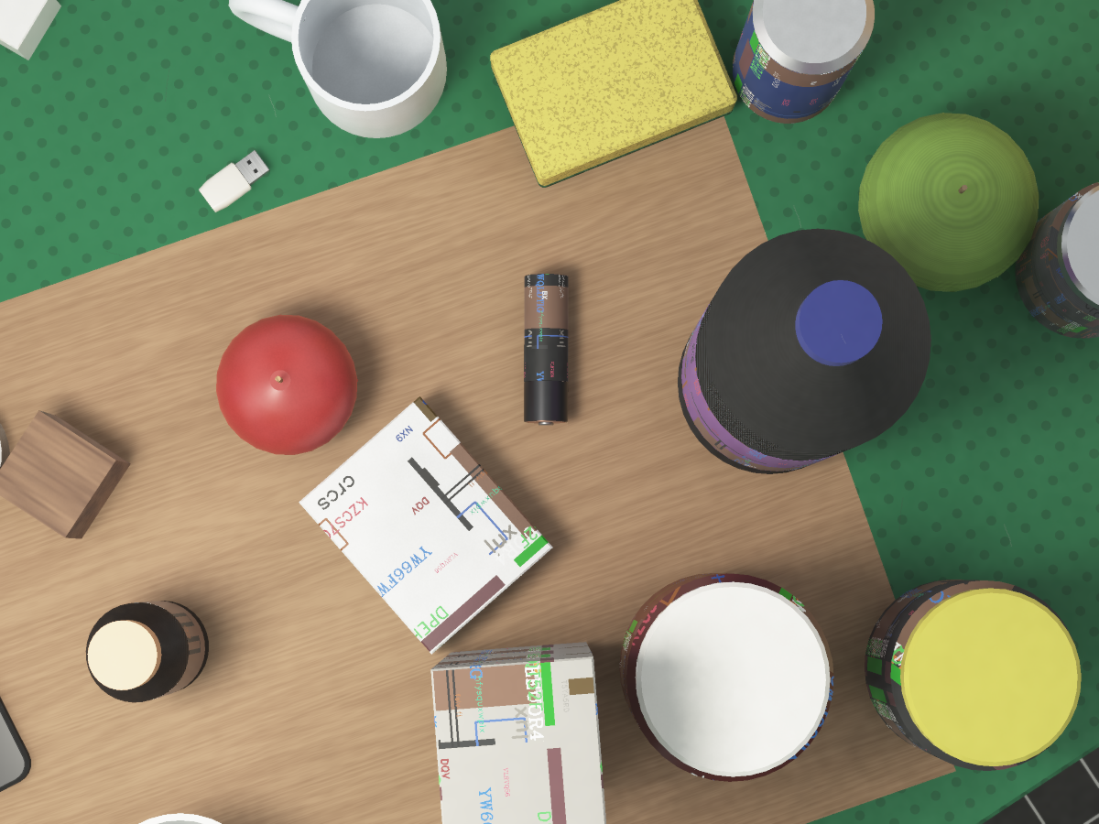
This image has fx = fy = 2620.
1. Tell me how far into the scene the plug located at 233,181 sits, measured from the camera. (Unit: metres) Format: JSON
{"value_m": 1.26}
2. The box located at 518,736 is it farther from camera than the mug located at 361,58? Format: JSON
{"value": false}
3. Please compute the straight-line distance between the plug located at 233,181 and point 305,33. (Unit: metres) Format: JSON
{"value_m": 0.08}
4. Distance of the block located at 59,475 from the lens (metres)? Format: JSON
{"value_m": 1.21}
